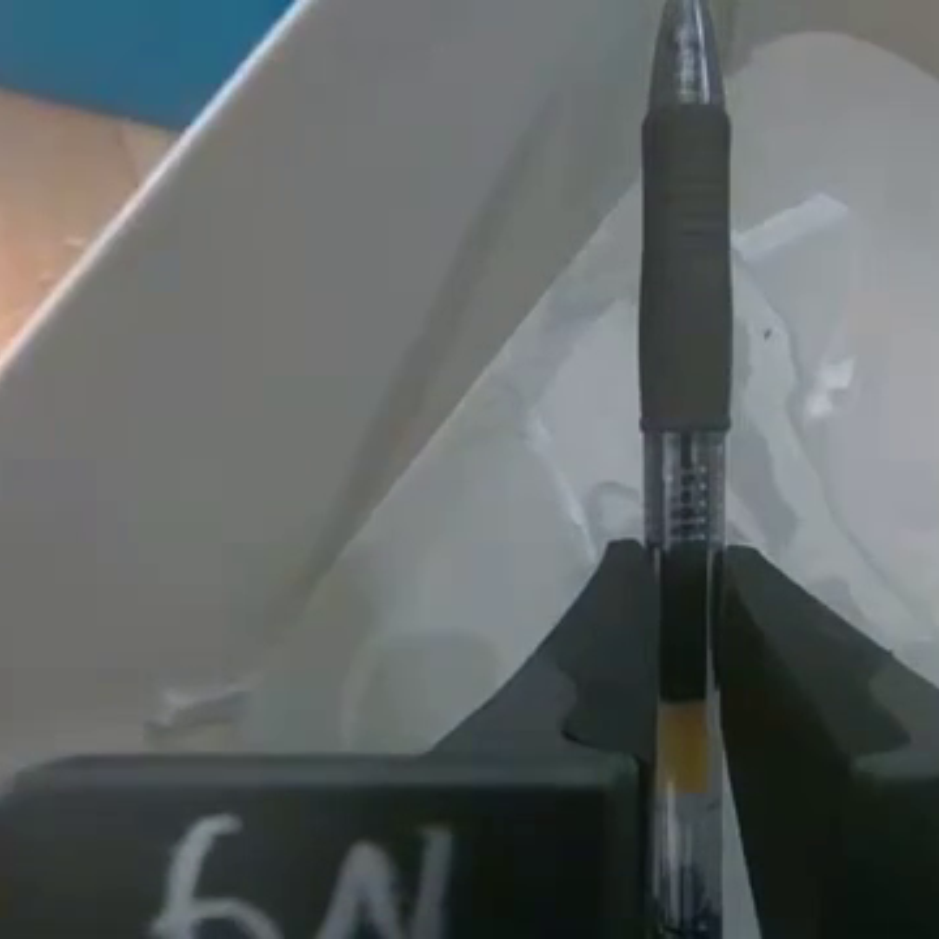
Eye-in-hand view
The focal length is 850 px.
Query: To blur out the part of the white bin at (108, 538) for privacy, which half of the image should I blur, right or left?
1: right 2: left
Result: 2
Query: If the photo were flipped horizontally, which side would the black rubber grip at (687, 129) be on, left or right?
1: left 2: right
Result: 1
